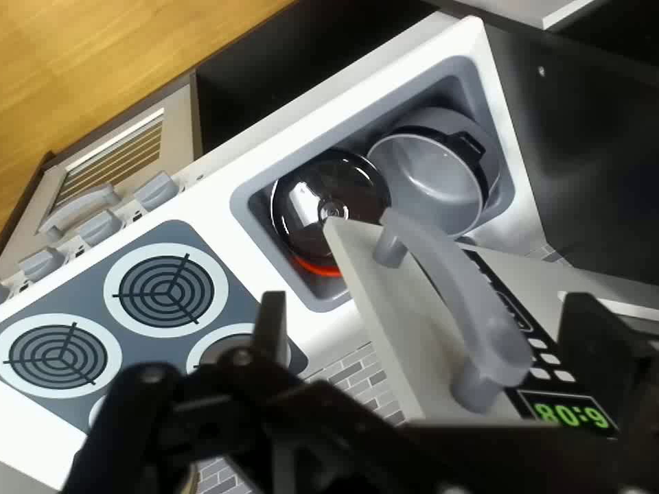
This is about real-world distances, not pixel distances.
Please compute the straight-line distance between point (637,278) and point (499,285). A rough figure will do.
0.28 metres

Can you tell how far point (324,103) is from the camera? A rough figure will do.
0.44 metres

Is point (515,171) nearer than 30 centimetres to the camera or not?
no

